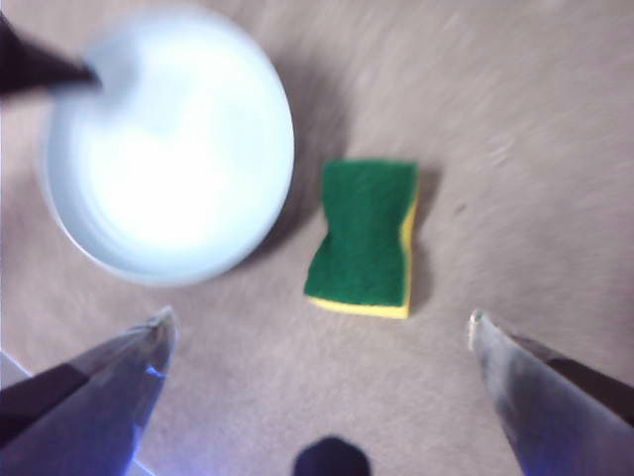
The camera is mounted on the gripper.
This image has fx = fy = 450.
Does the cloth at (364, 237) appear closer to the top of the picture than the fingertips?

yes

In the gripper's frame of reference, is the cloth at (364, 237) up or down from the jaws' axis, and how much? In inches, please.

down by 1.3

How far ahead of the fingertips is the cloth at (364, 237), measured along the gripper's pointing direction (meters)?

0.153

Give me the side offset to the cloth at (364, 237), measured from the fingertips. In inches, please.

right by 1.0

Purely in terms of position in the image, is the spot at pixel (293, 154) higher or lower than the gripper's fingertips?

higher

